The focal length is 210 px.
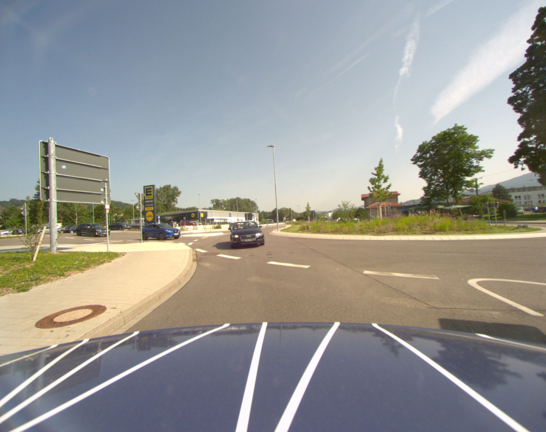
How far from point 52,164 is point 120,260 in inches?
260

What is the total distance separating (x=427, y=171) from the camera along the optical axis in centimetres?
4052

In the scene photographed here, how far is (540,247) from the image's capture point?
8.67 m

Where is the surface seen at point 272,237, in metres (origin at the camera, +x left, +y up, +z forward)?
(0.09, -1.65, 16.05)

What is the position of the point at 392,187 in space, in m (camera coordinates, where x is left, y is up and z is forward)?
(-11.03, 2.65, 20.30)

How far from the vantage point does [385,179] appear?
19866 millimetres

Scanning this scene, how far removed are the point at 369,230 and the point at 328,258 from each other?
28.6ft

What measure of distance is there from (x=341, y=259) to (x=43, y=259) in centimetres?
1184

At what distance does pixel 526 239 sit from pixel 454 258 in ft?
23.1

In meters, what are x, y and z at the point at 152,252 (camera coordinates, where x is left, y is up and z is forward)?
(6.23, -1.89, 10.73)

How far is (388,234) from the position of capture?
1420 centimetres

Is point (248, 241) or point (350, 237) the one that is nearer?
point (248, 241)

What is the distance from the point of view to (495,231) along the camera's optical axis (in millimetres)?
14673

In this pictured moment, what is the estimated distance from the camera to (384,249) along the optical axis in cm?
921

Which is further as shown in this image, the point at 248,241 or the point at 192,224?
the point at 192,224

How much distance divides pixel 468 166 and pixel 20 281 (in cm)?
5033

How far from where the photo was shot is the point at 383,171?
20353 millimetres

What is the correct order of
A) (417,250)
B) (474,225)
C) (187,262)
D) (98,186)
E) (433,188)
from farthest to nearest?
(433,188)
(474,225)
(98,186)
(417,250)
(187,262)

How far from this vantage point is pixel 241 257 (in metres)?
8.98

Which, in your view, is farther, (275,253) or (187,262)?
(275,253)

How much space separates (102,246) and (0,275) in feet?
38.2

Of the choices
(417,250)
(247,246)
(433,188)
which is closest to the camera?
(417,250)

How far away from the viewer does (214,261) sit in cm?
859
